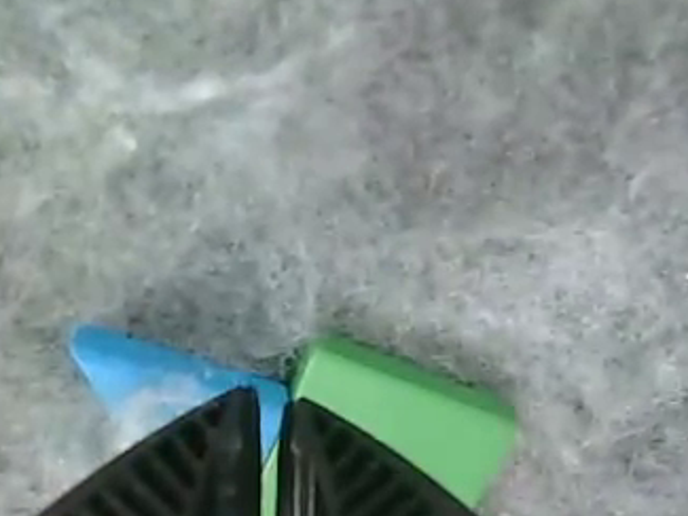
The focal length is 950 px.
the surface at x=128, y=161 further than 70 mm from cam
(yes/no) Yes
the surface at x=117, y=495 further than 50 mm from cam
(yes/no) Yes
the surface at x=430, y=5 further than 80 mm from cam
(yes/no) Yes
the surface at x=204, y=45 further than 90 mm from cam
(yes/no) Yes
the surface at x=77, y=502 further than 160 mm from cam
(yes/no) No
the surface at x=106, y=58 further than 300 mm from cam
(yes/no) No
What's the range from the camera to the surface at x=574, y=333, in millimetres? Leave out the unit. 154
